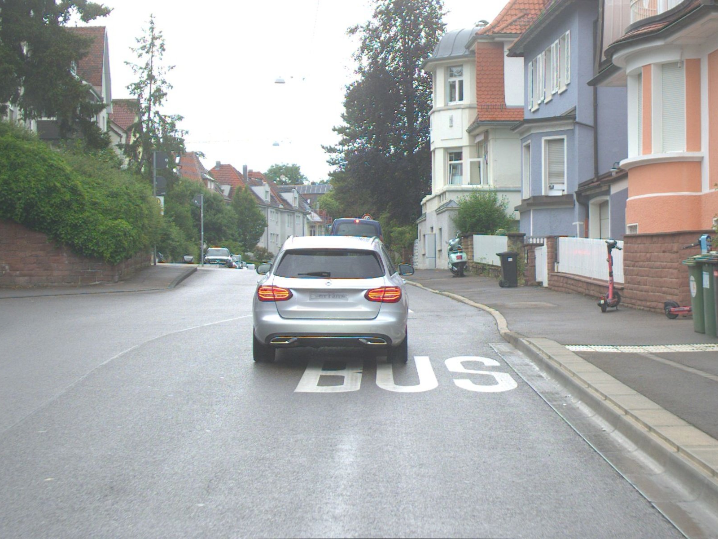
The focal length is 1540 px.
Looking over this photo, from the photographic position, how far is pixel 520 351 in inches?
749

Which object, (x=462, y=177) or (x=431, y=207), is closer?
(x=462, y=177)

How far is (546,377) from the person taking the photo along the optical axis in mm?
15980

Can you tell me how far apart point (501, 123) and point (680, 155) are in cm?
2669

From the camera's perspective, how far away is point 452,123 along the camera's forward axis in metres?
61.5

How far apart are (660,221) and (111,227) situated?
591 inches

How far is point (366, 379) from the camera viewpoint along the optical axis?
16.0 m

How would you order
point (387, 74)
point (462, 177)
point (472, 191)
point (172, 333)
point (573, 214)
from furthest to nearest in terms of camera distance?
point (387, 74) > point (462, 177) > point (472, 191) > point (573, 214) > point (172, 333)

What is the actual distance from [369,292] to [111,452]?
20.3 feet

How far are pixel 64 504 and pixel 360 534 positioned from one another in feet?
6.04

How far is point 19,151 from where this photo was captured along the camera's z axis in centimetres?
3916

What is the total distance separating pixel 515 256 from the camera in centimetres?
3940

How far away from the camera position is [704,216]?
30546 mm

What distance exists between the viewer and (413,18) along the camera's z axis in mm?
70104

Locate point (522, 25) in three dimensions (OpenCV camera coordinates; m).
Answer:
(6.15, -9.12, 57.76)

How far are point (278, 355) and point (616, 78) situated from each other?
2136cm

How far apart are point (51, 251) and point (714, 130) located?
17782mm

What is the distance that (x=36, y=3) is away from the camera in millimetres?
46174

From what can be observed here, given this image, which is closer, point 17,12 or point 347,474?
point 347,474

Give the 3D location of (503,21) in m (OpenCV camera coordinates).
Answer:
(6.27, -10.67, 66.45)

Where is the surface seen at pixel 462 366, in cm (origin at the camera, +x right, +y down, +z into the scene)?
(116, 109, 1728)

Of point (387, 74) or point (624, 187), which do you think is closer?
point (624, 187)

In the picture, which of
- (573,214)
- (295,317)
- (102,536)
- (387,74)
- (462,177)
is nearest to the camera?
(102,536)
